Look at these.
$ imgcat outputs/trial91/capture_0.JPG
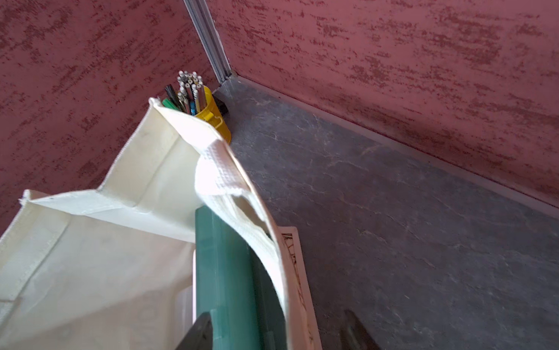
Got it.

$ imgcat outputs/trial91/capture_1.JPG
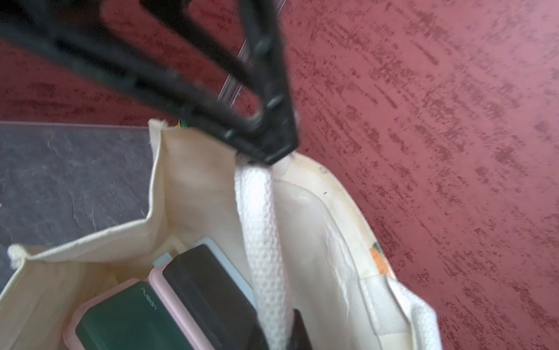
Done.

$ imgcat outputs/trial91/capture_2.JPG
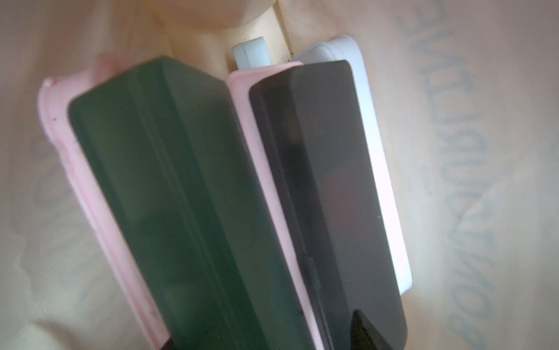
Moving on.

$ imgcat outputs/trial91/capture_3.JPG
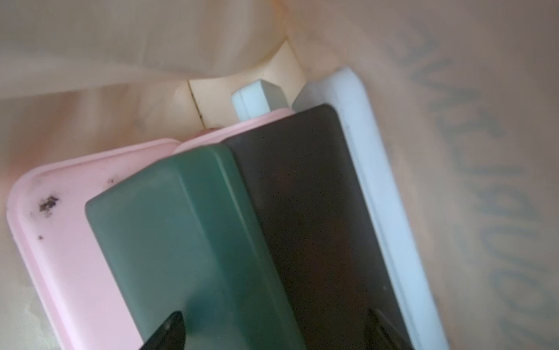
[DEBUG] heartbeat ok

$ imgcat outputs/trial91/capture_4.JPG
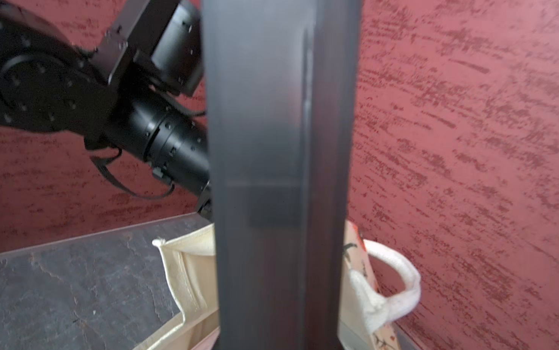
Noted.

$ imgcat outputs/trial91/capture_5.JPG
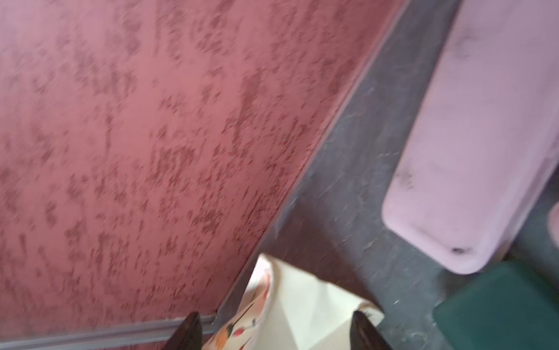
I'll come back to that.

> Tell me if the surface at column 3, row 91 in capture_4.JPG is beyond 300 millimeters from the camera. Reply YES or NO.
NO
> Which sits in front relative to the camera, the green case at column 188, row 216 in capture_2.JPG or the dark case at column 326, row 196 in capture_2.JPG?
green case
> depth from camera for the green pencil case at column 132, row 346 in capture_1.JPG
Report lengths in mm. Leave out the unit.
216
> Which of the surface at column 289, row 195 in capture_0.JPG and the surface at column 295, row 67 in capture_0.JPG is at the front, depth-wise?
surface at column 289, row 195 in capture_0.JPG
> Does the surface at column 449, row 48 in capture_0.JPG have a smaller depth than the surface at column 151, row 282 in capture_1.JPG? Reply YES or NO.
NO
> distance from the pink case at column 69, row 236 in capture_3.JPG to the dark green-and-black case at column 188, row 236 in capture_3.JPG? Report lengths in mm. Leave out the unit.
76
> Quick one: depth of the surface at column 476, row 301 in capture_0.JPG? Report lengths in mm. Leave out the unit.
344
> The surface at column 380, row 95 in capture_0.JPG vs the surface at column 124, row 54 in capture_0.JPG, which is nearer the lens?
surface at column 380, row 95 in capture_0.JPG
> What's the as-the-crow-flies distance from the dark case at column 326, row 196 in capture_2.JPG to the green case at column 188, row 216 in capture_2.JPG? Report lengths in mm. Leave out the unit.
64
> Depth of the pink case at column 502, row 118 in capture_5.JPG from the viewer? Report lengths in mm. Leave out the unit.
185
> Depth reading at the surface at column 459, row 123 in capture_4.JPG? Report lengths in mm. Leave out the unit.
451
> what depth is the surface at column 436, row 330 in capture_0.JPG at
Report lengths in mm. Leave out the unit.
335
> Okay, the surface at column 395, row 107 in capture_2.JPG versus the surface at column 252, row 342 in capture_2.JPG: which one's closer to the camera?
surface at column 252, row 342 in capture_2.JPG
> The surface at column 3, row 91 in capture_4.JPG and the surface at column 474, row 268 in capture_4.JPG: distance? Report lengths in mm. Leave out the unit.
618
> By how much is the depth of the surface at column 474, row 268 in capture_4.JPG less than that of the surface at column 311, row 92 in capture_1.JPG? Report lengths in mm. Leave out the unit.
157
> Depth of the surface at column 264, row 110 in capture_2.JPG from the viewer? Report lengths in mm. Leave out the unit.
103
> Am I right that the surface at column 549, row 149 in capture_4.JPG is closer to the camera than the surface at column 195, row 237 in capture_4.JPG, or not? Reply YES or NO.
NO
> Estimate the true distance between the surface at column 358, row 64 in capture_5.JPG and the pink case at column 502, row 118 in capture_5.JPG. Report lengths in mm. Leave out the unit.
195
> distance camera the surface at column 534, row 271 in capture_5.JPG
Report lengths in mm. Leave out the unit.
176
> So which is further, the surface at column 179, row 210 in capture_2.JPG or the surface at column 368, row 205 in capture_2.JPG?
surface at column 368, row 205 in capture_2.JPG
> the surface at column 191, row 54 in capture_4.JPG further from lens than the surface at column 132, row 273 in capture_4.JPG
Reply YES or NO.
NO
